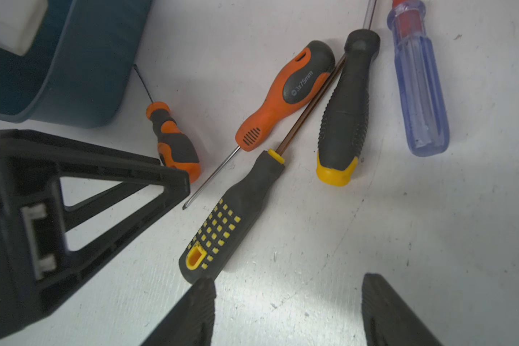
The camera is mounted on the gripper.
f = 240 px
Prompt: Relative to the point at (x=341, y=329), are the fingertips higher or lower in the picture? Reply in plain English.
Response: In the picture, the fingertips appear higher than the point at (x=341, y=329).

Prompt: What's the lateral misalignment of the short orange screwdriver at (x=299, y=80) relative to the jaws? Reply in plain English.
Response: It's 1.3 cm to the right.

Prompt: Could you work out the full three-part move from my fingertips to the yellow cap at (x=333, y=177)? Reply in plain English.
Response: That's 2.8 cm to the right, 1.5 cm up and 4.8 cm forward.

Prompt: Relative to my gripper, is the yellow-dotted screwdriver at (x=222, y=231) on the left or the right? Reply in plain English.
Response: Looks like left.

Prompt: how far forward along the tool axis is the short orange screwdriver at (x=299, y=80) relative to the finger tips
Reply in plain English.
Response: Close to 8.9 cm.

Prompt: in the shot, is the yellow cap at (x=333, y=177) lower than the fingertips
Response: No.

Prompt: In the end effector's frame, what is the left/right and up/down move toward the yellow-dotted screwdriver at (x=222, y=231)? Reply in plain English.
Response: To center the yellow-dotted screwdriver at (x=222, y=231) on the tool axis, the gripper moves 3.4 cm to the left and 2.3 cm down.

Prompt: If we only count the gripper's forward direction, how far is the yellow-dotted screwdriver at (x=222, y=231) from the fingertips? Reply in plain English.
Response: Approx. 4.8 cm.

